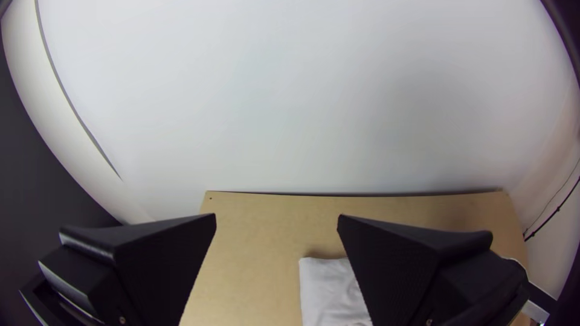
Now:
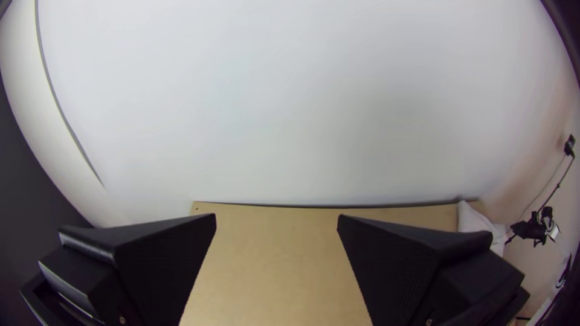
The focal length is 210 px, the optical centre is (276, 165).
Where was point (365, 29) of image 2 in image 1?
[366, 2]
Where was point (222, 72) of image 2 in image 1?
[220, 58]
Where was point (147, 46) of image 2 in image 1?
[145, 40]
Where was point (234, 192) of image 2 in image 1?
[246, 181]
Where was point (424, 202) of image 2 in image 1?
[446, 192]
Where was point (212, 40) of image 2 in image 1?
[207, 28]
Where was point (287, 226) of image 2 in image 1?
[300, 216]
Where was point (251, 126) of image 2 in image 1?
[255, 112]
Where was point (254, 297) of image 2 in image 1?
[262, 288]
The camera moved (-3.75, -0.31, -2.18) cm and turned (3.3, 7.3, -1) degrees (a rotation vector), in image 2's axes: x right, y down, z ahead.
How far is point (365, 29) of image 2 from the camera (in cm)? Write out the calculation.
Same point in image 1: (366, 2)
Lens distortion: too large to triangulate
Estimated depth ≈ 26.0 cm
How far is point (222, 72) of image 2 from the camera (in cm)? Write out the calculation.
Same point in image 1: (220, 58)
Lens distortion: too large to triangulate
Estimated depth ≈ 33.0 cm
